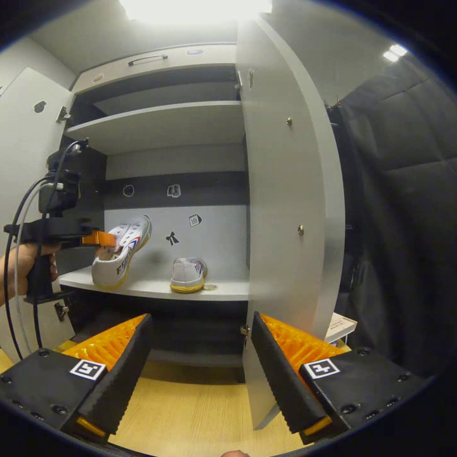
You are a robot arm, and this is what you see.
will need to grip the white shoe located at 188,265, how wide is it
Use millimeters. approximately 65mm
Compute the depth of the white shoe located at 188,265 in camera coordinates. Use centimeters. approximately 38.3cm
